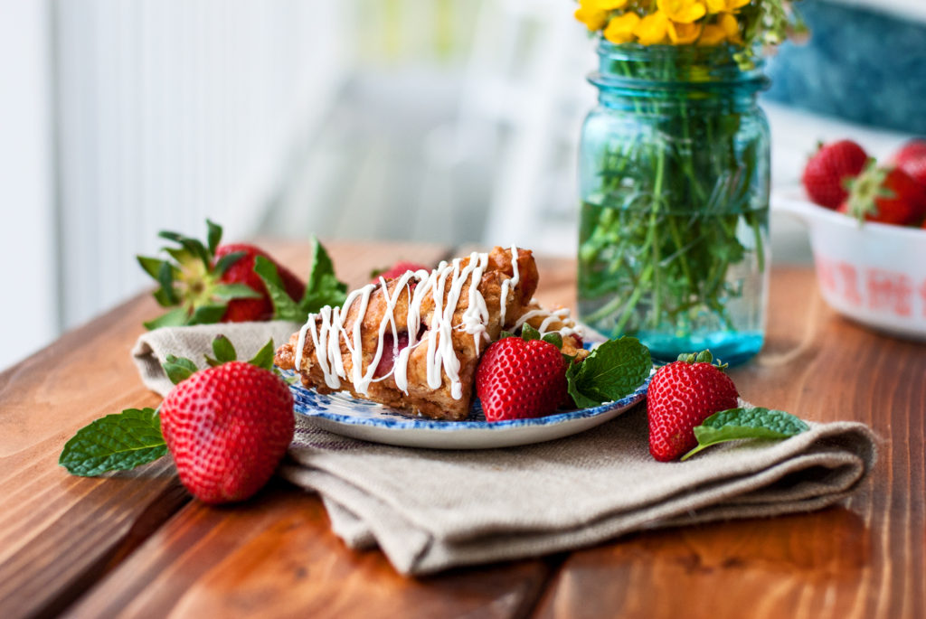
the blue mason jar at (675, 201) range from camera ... 76.2 cm
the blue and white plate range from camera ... 61.8 cm
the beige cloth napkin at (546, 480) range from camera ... 60.3 cm
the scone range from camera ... 66.0 cm
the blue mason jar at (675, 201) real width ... 9.1 cm
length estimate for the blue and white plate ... 13.9 cm
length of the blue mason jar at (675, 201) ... 15.2 cm
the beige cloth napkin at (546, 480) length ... 27.5 cm
